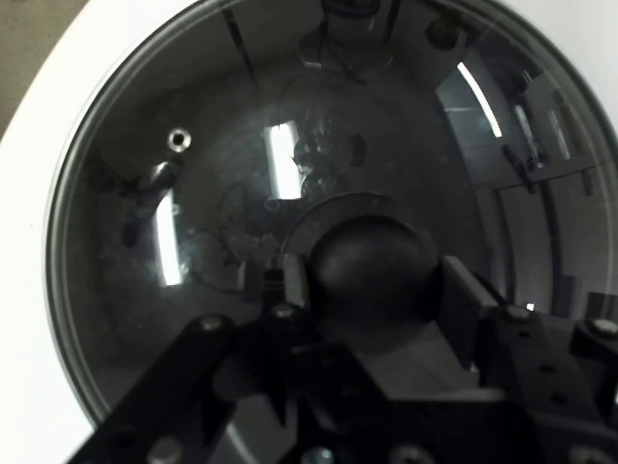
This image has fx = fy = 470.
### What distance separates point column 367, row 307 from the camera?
6.2in, roughly.

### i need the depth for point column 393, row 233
Maybe 6.3in.

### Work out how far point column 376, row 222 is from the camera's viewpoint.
It's roughly 6.4in from the lens.

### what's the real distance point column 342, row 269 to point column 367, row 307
Somewhere around 0.6in.

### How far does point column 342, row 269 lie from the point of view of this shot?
The depth is 6.2in.

